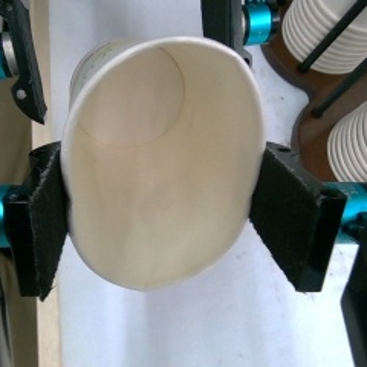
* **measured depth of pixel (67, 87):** 24.5 cm
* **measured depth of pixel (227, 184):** 11.2 cm
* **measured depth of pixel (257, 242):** 23.7 cm
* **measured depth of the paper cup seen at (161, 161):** 14.5 cm
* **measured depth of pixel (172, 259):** 11.1 cm
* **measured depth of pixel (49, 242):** 7.8 cm
